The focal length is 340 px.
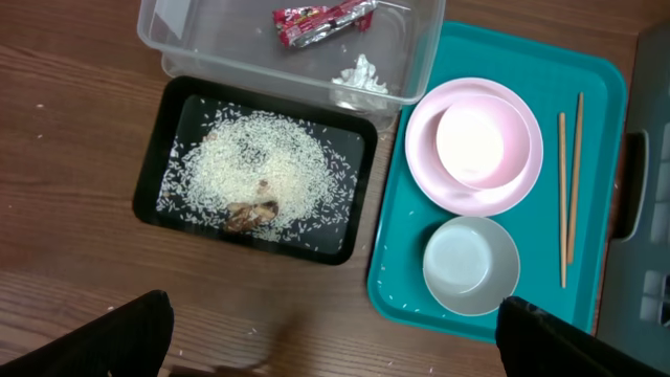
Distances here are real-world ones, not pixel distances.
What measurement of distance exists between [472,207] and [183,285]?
1.273 ft

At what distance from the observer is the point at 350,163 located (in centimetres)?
45.7

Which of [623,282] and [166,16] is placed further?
[623,282]

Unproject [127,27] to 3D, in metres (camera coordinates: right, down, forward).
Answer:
(-0.282, -0.219, 0.456)

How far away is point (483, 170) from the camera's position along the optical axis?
0.449 m

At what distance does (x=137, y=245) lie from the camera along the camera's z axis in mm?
434

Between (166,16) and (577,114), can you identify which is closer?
(166,16)

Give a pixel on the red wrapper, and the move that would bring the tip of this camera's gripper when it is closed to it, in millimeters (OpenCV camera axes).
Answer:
(322,21), offset (-15, -243, 328)

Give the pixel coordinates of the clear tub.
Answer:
[419,72]

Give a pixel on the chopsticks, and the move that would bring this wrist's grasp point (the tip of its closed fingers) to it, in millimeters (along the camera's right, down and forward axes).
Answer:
(562,199), offset (312, -20, 368)

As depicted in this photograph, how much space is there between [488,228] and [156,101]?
46.4 cm

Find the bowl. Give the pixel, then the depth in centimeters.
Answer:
[471,265], 45.0 centimeters

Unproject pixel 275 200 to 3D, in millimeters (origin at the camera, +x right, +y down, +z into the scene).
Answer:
(-78, 14, 443)

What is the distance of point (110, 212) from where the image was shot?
1.427 ft

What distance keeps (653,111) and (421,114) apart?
12.35 inches

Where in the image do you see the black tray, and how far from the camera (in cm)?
[146, 167], 40.8 cm

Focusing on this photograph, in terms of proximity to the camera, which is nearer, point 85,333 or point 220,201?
point 85,333

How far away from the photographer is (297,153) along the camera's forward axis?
0.452 meters

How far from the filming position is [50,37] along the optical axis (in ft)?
1.473

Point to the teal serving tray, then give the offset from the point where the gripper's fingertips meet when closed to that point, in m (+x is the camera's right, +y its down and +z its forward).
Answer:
(408, 283), offset (0.097, 0.090, 0.352)

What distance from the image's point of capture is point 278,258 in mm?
443

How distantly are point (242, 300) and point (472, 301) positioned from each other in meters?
0.293

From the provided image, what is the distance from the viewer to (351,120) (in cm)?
42.9
